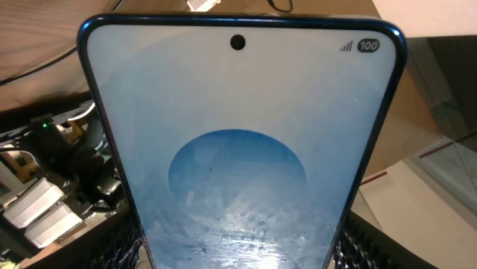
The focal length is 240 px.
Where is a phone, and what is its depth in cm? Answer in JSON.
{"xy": [242, 99], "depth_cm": 6.6}
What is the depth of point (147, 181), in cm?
8.3
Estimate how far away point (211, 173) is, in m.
0.08
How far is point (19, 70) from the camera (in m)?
0.30
